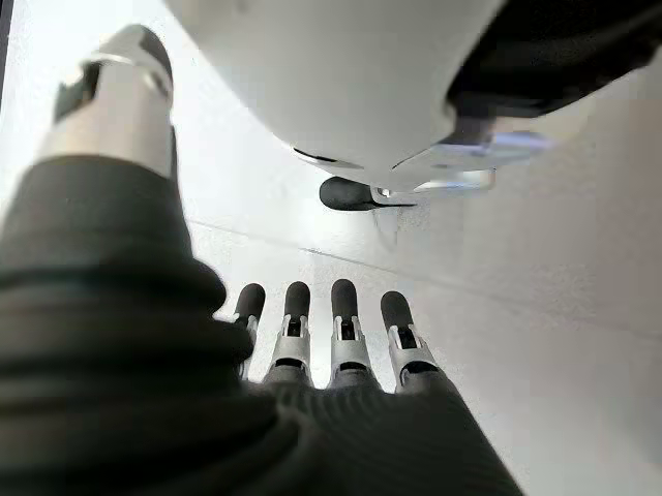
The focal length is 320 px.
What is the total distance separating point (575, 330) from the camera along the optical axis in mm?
235

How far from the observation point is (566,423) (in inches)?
9.44

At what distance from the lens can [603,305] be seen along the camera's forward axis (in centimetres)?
23.0

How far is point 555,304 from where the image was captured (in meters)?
0.237

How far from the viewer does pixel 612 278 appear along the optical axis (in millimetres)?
228

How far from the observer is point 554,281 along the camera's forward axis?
0.237m

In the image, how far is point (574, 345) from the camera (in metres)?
0.236
